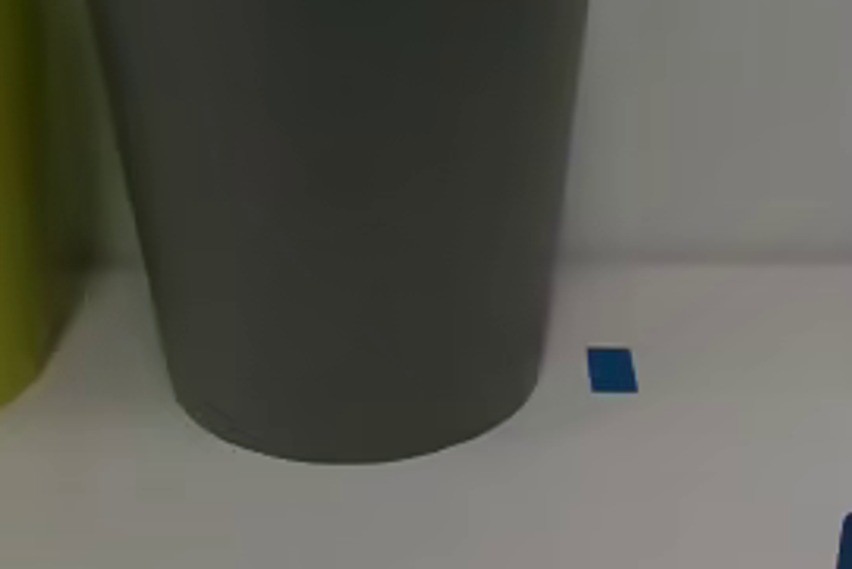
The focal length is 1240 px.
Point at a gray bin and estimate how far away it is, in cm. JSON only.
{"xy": [341, 99], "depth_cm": 38.9}
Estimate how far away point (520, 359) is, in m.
0.477
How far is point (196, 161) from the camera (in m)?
0.415
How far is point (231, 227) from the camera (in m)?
0.422
